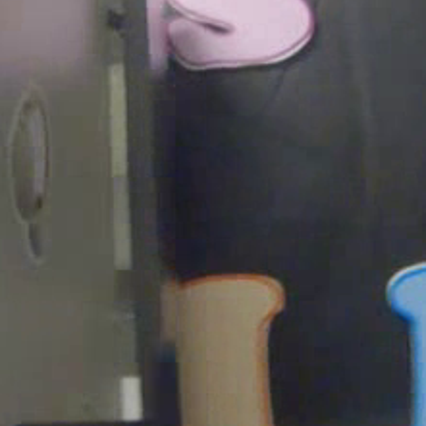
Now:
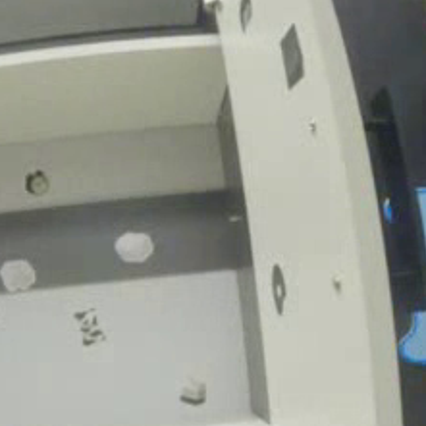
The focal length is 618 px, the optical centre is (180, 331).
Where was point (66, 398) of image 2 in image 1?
out of view
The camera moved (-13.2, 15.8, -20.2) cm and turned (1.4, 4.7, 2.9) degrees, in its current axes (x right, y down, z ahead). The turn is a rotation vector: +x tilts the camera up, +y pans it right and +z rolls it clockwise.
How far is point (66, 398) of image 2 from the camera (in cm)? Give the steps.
Match in image 1: out of view, so can't triangulate
Depth ≈ 81.9 cm
